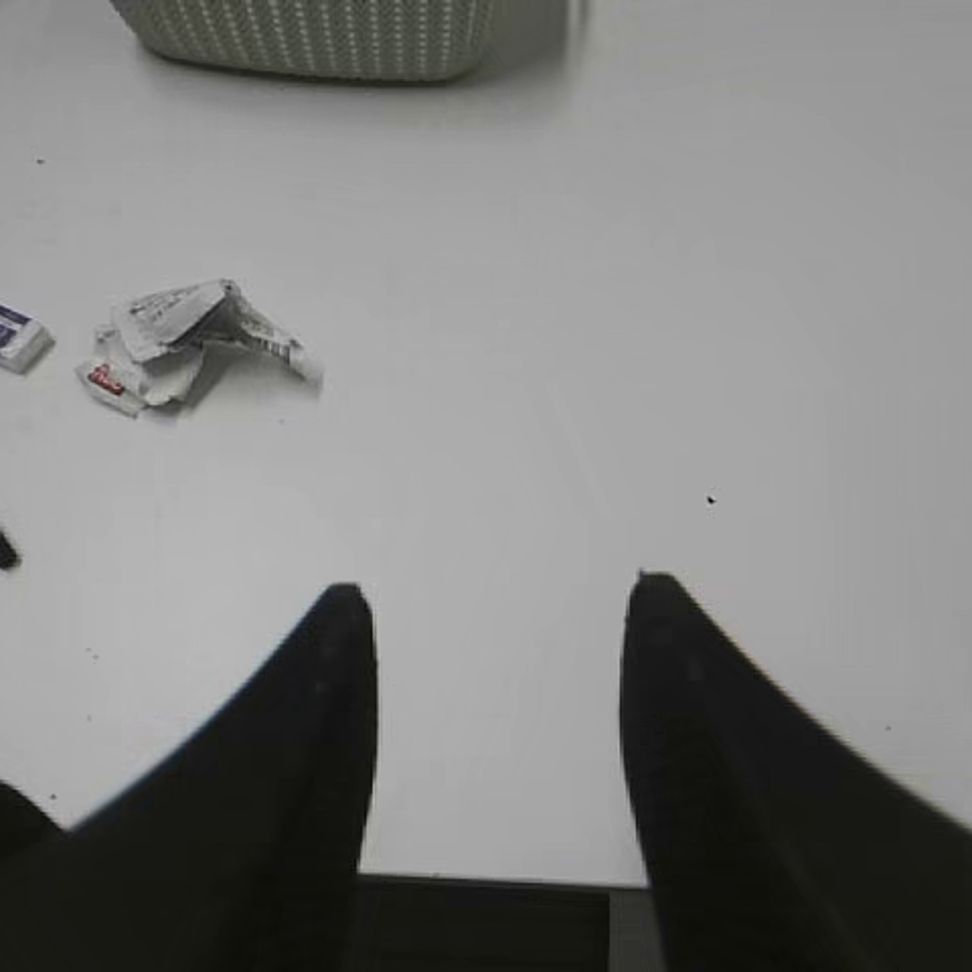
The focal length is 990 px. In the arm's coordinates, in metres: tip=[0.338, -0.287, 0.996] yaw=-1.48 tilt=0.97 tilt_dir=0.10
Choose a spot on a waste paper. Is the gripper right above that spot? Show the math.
Waste paper: pixel (189, 345)
Going straight down, the gripper lands at: (502, 895)
Error right in the image ≈ -0.114 m
Error up in the image ≈ 0.185 m
Image right, in the arm's axes = (cos(yaw), sin(yaw)) = (cos(-1.48), sin(-1.48)) = (0.091, -0.996)
Image up, in the arm's axes = (-sin(yaw), cos(yaw)) = (0.996, 0.091)
Move = error right × image right + error up × image up = -0.114 × (0.091, -0.996) + 0.185 × (0.996, 0.091) = (0.174, 0.130) m
New position = tip + move = (0.338, -0.287) + (0.174, 0.130) = (0.512, -0.157) m
Distance to move = √(0.174² + 0.130²) = 0.217 m
Lined up (within 0.02 m)? 0.217 ≥ 0.02, so no
